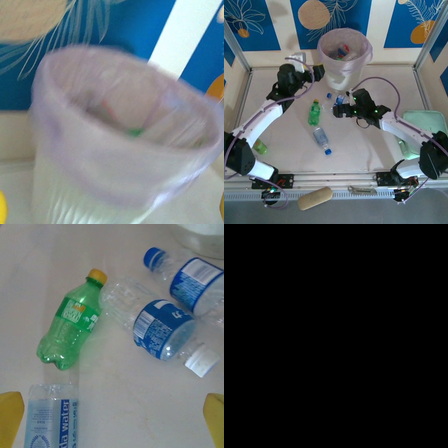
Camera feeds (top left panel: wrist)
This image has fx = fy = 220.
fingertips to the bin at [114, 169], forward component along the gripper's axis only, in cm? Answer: 9.8 centimetres
